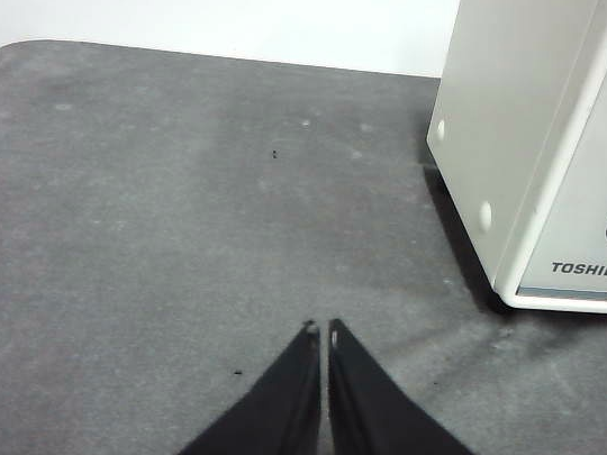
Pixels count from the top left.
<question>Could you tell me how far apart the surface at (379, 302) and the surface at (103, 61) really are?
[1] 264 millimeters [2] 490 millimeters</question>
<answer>[2] 490 millimeters</answer>
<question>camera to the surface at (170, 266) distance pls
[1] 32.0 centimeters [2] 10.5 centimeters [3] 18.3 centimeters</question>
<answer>[1] 32.0 centimeters</answer>
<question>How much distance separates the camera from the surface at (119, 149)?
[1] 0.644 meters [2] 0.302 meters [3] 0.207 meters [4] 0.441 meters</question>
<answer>[4] 0.441 meters</answer>
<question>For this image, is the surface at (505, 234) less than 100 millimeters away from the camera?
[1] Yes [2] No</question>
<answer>[2] No</answer>
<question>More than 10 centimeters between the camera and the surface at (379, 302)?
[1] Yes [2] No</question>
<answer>[1] Yes</answer>
